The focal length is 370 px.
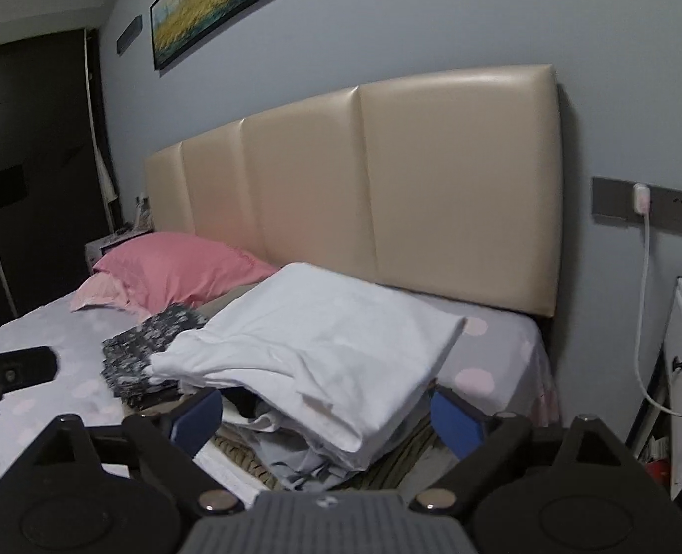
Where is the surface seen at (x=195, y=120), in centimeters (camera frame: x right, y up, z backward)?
(-63.3, 69.8, -143.1)

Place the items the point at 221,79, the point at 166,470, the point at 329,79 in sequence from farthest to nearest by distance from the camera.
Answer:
the point at 221,79, the point at 329,79, the point at 166,470

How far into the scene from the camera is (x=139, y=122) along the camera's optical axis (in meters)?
1.77

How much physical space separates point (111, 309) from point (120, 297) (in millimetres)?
53

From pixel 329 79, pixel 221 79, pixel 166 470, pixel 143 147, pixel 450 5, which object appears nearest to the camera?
pixel 166 470

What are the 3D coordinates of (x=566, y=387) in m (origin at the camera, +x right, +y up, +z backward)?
(0.633, -0.297, -0.854)

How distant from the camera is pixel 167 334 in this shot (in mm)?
612

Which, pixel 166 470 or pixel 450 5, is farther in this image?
pixel 450 5

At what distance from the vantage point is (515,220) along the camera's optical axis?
741 millimetres

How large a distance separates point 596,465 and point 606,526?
0.062 ft

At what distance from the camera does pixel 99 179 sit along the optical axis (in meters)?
2.18

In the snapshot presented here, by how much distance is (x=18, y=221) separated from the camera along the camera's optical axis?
5.801ft

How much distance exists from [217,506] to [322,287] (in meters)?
0.46

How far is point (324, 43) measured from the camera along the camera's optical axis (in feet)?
3.08

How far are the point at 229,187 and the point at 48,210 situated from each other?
174.0 centimetres

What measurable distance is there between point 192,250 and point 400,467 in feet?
2.79

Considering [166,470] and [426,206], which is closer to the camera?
[166,470]

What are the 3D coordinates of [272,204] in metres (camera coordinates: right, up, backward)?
(-0.224, 0.240, -1.184)

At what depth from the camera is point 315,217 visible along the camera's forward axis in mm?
1096

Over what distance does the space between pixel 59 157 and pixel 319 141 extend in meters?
2.17

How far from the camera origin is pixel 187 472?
59 mm

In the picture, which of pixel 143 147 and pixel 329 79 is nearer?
pixel 329 79

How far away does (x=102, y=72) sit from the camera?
6.392ft
